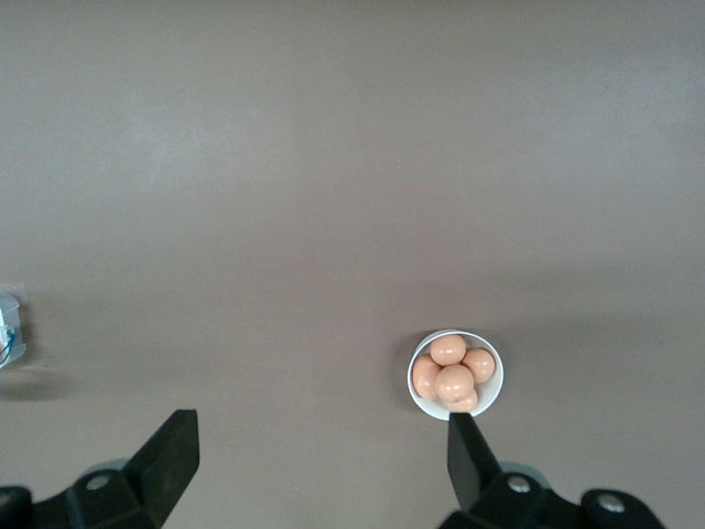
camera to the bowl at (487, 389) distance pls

I'd say 21.0 inches.

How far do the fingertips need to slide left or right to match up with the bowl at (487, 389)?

Looks like 7.1 inches to the right.

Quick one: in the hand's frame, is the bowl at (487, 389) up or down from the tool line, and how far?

It's 5.4 inches down.

